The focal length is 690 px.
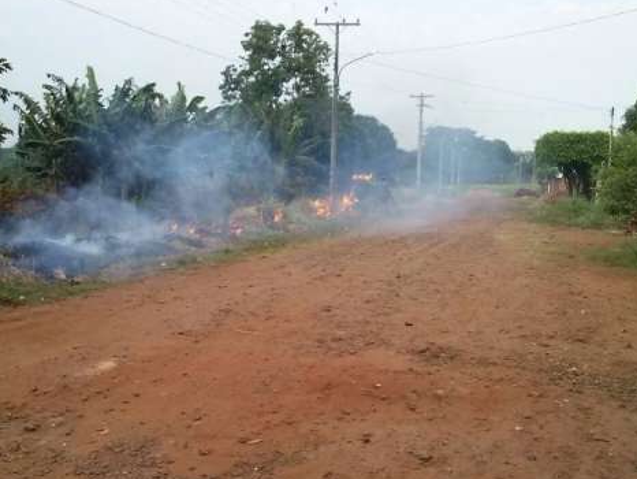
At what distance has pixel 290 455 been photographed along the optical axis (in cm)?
478

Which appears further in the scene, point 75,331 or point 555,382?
point 75,331

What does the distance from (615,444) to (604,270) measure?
8.91m

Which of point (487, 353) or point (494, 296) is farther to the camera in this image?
point (494, 296)

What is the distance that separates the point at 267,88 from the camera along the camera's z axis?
97.9ft

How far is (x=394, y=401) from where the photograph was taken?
19.0 ft

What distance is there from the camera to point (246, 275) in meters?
12.4

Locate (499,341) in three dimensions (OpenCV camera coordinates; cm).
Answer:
(204, 115, 776)

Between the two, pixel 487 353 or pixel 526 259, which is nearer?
pixel 487 353

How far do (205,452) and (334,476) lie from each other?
3.19ft

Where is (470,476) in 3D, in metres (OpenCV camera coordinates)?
(1.00, 1.56, 4.50)

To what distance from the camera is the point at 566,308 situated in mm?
9598

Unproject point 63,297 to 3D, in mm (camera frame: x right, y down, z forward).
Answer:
(-3846, 877, 10366)

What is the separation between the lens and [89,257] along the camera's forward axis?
12.8 metres

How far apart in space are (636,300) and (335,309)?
466 centimetres

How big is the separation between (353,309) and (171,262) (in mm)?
5802

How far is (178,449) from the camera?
488 cm

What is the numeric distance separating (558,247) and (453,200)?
89.9 feet

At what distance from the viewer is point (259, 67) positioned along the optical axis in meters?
29.7

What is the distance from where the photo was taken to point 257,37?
2960 cm

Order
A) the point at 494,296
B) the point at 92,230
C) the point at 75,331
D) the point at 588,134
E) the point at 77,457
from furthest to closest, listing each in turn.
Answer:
the point at 588,134 > the point at 92,230 > the point at 494,296 > the point at 75,331 > the point at 77,457

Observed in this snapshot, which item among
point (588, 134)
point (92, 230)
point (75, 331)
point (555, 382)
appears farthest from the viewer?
point (588, 134)

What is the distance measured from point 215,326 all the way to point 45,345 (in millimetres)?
1926
